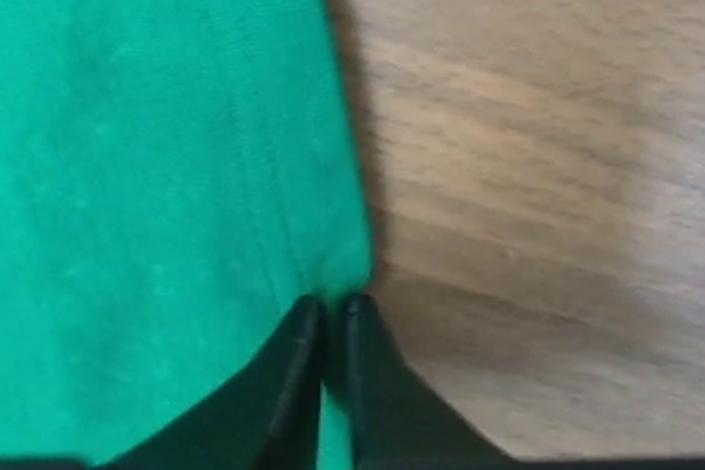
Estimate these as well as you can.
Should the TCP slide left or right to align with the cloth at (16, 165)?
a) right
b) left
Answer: b
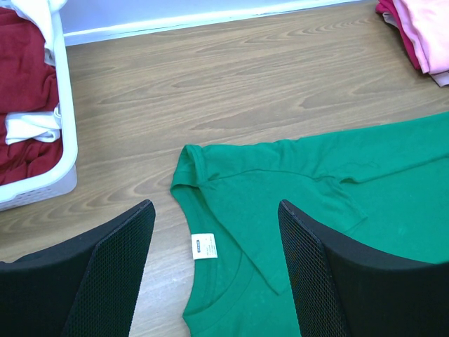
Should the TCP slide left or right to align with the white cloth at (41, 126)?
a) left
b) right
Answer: a
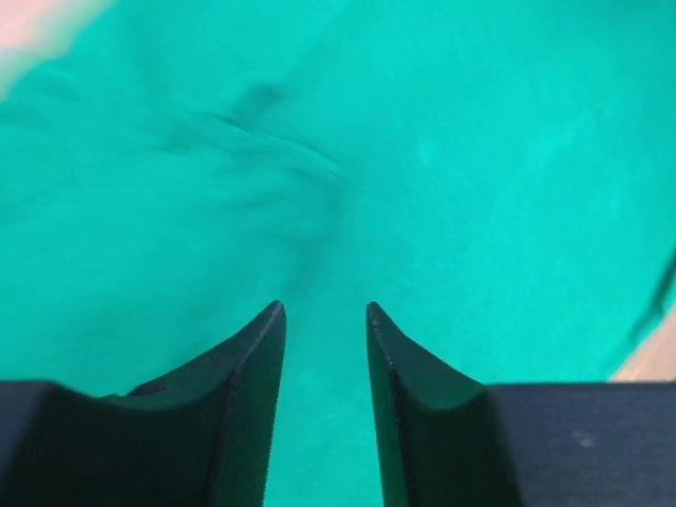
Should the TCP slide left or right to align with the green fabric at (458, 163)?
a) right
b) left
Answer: a
